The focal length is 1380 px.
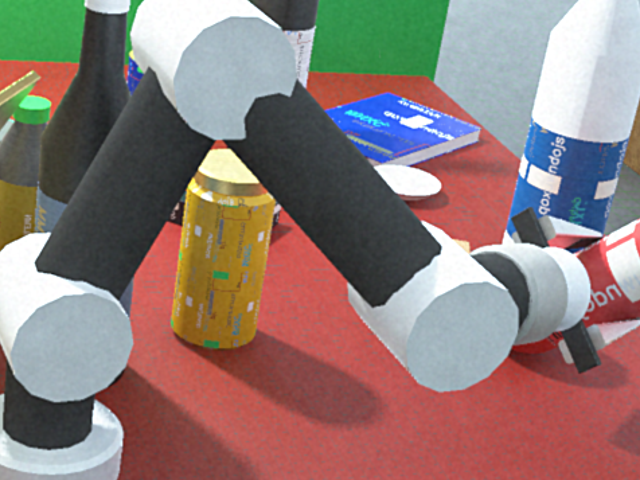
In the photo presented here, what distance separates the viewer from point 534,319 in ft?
3.010

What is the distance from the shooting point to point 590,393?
1142 mm

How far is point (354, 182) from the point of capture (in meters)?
0.837

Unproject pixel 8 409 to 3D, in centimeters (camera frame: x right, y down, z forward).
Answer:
(-20.2, 11.0, 88.6)

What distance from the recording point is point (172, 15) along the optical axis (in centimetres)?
81.8

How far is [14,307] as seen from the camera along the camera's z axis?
33.03 inches

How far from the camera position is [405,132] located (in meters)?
1.600

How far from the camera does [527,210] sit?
100.8cm

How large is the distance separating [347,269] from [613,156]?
47.4 centimetres

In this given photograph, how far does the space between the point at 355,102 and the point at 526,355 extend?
56.8 cm

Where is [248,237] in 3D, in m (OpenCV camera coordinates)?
(-0.055, -0.002, 1.064)

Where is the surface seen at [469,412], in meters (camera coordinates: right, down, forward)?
(0.116, 0.134, 1.084)

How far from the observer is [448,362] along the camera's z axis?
0.851m

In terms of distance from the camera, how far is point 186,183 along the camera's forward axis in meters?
0.848

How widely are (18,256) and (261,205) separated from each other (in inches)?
9.41
